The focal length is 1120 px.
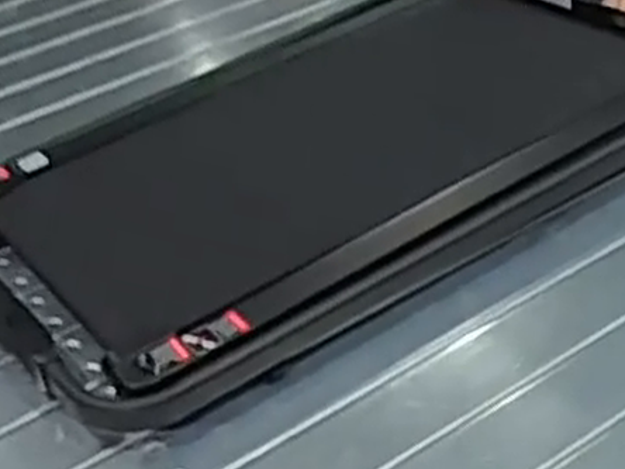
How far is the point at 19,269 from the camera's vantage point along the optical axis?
4.579 ft

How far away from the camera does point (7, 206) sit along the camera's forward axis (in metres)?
1.43

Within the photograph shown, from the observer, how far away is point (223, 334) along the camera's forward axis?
1179 mm

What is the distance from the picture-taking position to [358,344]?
122.3 cm

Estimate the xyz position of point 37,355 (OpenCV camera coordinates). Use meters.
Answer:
(-0.281, 0.125, 1.178)

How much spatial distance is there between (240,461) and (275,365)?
116mm

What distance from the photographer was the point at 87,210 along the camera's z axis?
1.46 m

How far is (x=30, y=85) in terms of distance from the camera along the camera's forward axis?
1833mm

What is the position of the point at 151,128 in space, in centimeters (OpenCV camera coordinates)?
(-21.3, -14.0, 152.6)

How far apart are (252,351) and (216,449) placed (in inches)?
4.45

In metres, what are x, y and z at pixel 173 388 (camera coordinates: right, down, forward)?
(-0.139, 0.156, 1.148)

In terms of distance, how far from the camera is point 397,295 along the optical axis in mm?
1245

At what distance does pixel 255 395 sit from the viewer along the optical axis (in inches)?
46.52

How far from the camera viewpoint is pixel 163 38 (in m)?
1.93
